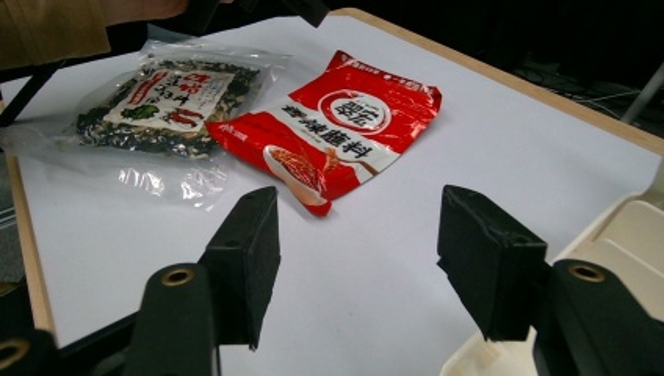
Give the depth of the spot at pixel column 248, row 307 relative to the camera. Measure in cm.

7.1 cm

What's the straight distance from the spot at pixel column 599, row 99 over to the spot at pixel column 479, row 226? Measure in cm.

203.8 cm

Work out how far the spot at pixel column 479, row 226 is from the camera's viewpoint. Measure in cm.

7.8 cm

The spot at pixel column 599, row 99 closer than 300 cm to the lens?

yes

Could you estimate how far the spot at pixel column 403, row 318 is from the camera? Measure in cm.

21.8 cm

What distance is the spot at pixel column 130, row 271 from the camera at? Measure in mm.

238 mm

